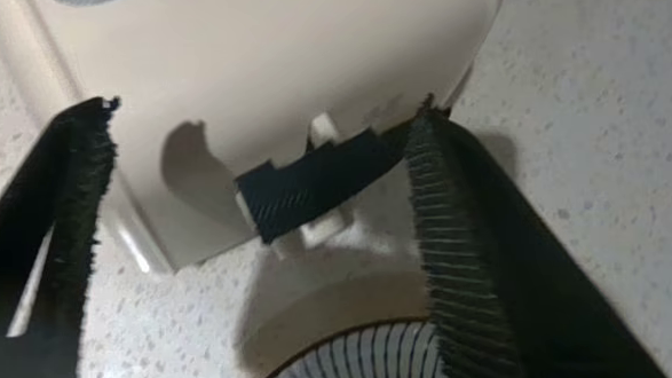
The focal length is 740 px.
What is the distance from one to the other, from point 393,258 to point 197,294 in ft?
0.29

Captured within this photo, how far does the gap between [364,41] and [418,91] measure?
0.116 feet

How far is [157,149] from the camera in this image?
0.17 m

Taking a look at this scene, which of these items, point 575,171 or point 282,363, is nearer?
point 282,363

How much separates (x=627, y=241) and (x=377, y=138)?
0.20 m

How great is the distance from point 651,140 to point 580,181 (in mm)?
40

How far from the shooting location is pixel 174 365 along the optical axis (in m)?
0.31

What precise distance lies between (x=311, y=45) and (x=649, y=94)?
9.78 inches

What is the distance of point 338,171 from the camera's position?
0.19 meters

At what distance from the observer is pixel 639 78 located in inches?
14.87

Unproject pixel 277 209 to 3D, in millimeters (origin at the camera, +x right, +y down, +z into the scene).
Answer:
(-15, 5, 185)

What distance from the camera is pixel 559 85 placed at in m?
0.37

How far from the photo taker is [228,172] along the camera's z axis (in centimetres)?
19.0

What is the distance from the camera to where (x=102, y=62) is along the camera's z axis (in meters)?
0.16

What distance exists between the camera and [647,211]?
0.36m

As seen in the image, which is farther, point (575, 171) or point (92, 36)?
point (575, 171)

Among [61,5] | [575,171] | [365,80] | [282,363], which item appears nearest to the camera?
[61,5]

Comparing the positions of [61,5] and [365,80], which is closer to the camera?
[61,5]

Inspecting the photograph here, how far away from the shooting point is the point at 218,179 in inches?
7.58

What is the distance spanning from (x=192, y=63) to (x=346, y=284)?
0.598 ft

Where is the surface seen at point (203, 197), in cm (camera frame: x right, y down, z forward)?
(-3.7, 0.2, 20.3)

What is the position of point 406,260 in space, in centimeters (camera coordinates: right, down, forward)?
(2.9, 3.1, 34.0)

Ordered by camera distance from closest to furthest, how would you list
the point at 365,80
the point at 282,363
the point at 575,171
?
1. the point at 365,80
2. the point at 282,363
3. the point at 575,171
